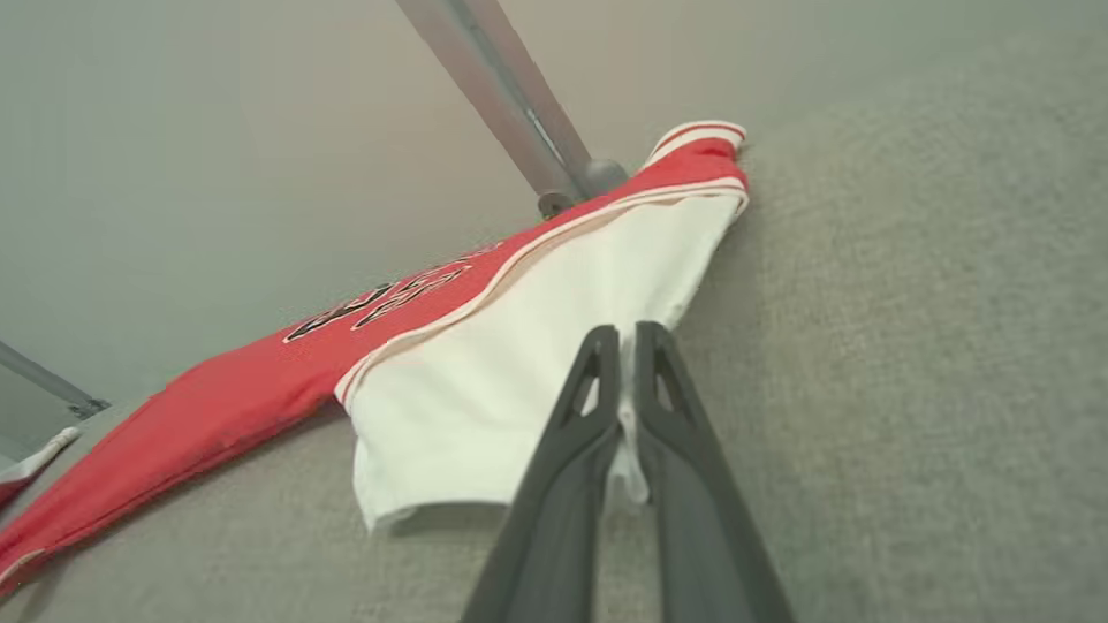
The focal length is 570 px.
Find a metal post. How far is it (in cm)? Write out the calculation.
Location: (470, 32)
Endpoints: (434, 53), (500, 6)
Apparent size = sqrt((500 - 434)^2 + (53 - 6)^2) = 81 px
True size: about 6.9 cm
Distance from the camera = focal length * true size / apparent size = 570 * 6.9 / 81 = 48.6 cm
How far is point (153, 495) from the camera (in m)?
0.256
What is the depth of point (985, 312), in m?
0.130
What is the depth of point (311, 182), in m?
0.584
